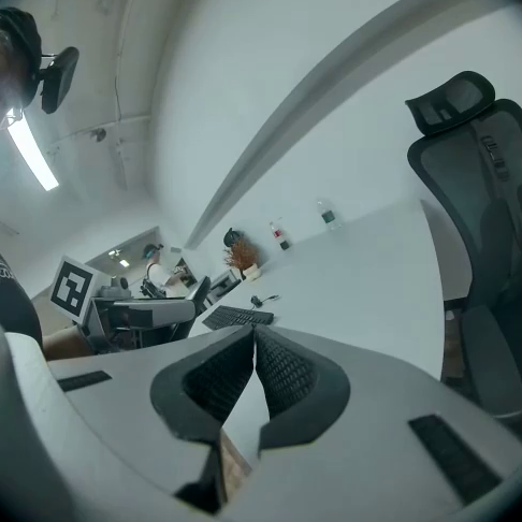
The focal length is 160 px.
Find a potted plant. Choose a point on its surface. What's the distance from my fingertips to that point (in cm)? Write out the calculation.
Where the fingertips would meet: at (245, 325), depth ~ 10.7 cm
Potted plant: at (241, 256), depth ~ 91.6 cm
Ahead = object depth - fingertip depth = 91.6 - 10.7 = 80.9 cm
Right of the fingertips ~ -7.5 cm
Down from the fingertips ~ -1.4 cm
Distance = sqrt(ahead**2 + right**2 + down**2) = sqrt(80.9**2 + (-7.5)**2 + (-1.4)**2) = 81.3 cm
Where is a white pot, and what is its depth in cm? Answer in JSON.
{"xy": [252, 273], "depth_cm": 95.8}
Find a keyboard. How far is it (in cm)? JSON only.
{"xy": [225, 317], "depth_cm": 61.5}
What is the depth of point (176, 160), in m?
1.60
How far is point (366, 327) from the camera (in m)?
0.23
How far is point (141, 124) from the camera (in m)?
1.58
